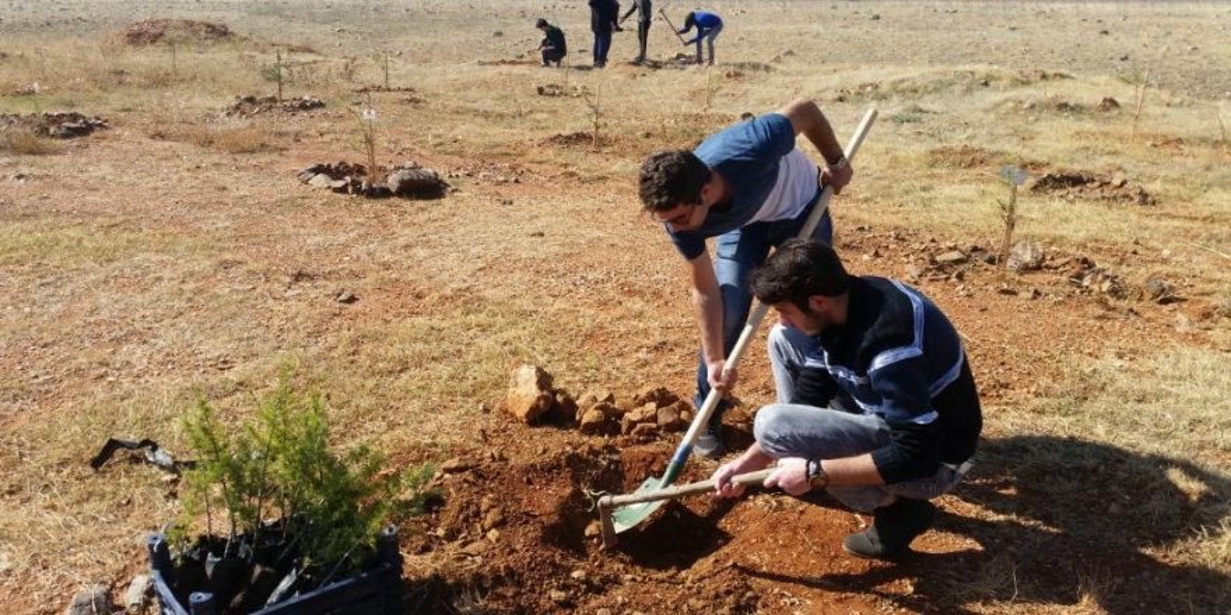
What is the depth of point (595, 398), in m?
3.906
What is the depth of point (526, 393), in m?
3.812
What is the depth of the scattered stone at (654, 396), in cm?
391.6
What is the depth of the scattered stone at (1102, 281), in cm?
552.7
